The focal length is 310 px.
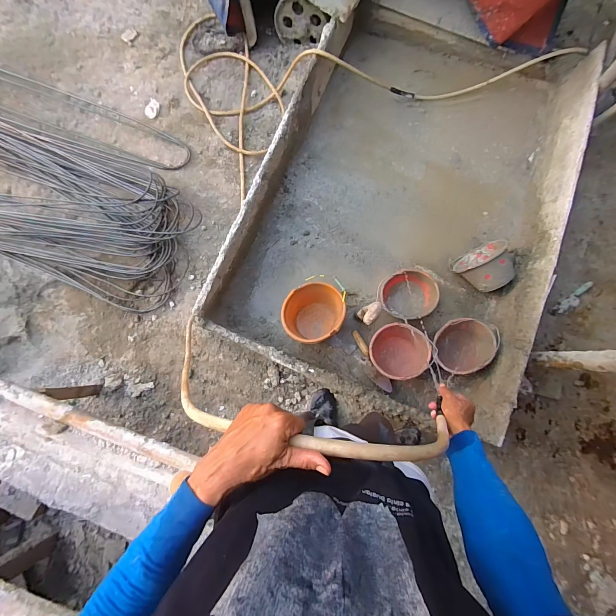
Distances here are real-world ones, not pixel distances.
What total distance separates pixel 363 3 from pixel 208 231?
4.951 ft

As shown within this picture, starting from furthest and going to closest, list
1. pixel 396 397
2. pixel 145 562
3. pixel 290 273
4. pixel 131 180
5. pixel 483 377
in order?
pixel 131 180
pixel 290 273
pixel 396 397
pixel 483 377
pixel 145 562

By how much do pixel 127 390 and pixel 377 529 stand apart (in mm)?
1499

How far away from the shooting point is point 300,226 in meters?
1.603

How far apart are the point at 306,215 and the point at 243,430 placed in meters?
1.374

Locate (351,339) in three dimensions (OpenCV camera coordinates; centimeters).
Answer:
(20.5, 14.8, 147.1)

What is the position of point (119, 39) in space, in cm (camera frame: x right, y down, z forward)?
(-119.7, -171.4, 197.9)

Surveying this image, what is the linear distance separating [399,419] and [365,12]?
2142 millimetres

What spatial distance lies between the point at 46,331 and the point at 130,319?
417 millimetres

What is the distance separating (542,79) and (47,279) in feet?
9.823

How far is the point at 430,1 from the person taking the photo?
1.626 m

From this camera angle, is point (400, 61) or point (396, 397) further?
point (400, 61)

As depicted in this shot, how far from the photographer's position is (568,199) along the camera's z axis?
1.324 meters

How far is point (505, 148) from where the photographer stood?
1.684 metres

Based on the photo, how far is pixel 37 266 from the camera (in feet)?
5.399

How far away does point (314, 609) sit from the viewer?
0.240 metres

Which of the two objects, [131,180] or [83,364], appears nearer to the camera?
[83,364]

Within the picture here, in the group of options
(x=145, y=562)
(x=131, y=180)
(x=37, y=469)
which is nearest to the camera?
(x=145, y=562)

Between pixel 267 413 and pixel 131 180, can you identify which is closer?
pixel 267 413

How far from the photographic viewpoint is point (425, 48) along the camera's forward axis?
1850mm

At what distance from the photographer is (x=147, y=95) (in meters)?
1.868

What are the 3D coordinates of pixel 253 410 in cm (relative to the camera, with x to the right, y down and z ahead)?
(-7.0, 13.2, 40.9)

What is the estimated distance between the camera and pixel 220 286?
137.4 centimetres
